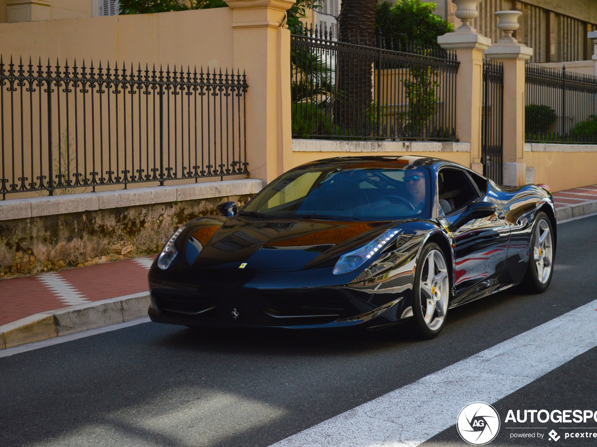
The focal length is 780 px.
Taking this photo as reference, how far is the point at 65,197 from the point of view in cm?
864

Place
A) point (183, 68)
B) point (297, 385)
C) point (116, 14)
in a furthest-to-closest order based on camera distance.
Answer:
1. point (116, 14)
2. point (183, 68)
3. point (297, 385)

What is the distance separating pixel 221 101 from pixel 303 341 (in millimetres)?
5915

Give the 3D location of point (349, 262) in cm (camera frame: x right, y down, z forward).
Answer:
(33, 26, 506)

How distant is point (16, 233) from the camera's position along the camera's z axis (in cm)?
817

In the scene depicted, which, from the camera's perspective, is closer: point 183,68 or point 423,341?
point 423,341

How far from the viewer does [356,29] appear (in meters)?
14.4

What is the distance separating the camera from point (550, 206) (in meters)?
7.65

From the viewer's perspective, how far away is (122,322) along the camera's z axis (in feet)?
22.0

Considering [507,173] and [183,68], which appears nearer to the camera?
[183,68]

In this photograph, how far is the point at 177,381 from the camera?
4.71 meters

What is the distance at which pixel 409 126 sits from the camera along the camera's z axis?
14696 mm

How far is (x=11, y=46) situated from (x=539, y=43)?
26.0m

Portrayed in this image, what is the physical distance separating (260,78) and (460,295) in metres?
6.13

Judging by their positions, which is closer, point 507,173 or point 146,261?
point 146,261

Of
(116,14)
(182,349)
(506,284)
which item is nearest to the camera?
(182,349)

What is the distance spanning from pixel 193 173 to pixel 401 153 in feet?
16.3

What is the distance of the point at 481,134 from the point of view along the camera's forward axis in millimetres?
16986

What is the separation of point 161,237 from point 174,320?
4.49 metres

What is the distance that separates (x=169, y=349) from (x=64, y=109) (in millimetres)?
8133

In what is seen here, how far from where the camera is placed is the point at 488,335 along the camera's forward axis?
18.7ft

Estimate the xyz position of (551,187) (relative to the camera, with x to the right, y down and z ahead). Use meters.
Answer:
(6.30, -0.89, 19.52)

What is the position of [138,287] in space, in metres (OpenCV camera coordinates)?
(-1.54, 0.62, 7.52)
